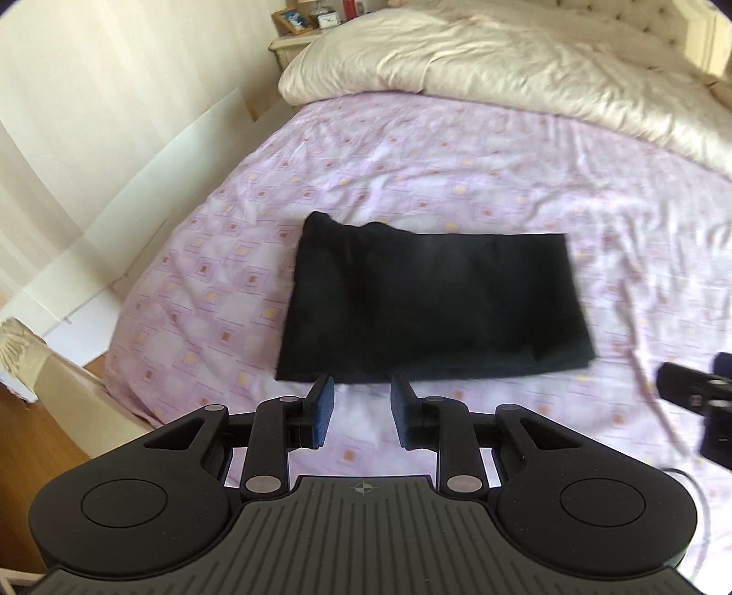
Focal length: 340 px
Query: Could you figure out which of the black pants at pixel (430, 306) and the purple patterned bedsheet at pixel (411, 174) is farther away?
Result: The purple patterned bedsheet.
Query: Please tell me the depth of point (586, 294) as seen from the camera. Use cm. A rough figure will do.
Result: 33 cm.
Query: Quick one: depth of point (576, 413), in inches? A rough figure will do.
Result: 11 in.
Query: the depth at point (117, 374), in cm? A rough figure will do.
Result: 36 cm.
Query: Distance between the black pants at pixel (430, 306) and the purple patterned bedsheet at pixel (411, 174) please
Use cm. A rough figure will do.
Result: 25 cm.
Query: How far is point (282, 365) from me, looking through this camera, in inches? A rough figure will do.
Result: 13 in.
